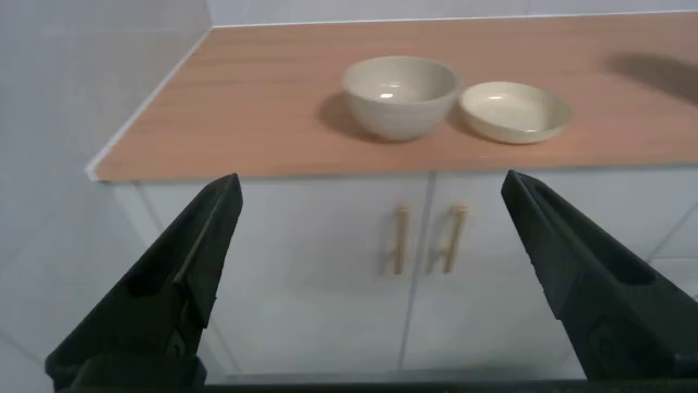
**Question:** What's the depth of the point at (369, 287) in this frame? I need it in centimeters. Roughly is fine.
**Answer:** approximately 62 cm

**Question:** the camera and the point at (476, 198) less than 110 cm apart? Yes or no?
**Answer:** yes

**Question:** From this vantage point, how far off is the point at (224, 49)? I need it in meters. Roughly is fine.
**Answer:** approximately 0.68 m

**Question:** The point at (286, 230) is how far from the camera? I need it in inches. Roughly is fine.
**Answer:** approximately 20 in

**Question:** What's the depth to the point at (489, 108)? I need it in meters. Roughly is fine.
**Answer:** approximately 0.50 m

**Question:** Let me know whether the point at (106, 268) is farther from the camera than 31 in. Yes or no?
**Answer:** no

